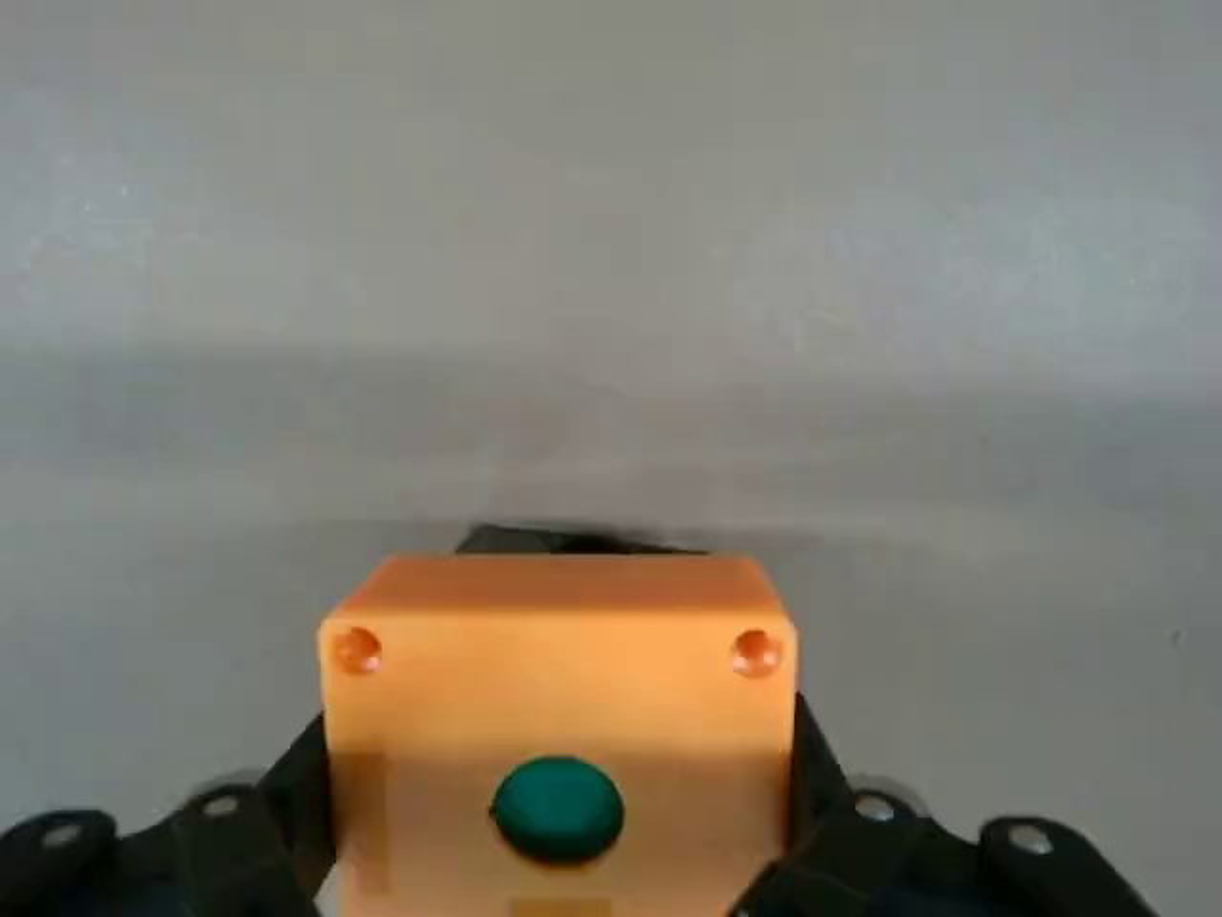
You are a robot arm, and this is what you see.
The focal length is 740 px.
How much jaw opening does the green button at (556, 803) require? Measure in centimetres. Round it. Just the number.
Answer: 2
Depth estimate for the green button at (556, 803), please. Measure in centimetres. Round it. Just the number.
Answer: 12
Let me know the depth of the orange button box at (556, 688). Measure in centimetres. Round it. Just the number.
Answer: 12
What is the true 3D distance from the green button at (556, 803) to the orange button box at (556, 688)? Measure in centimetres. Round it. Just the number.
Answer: 2
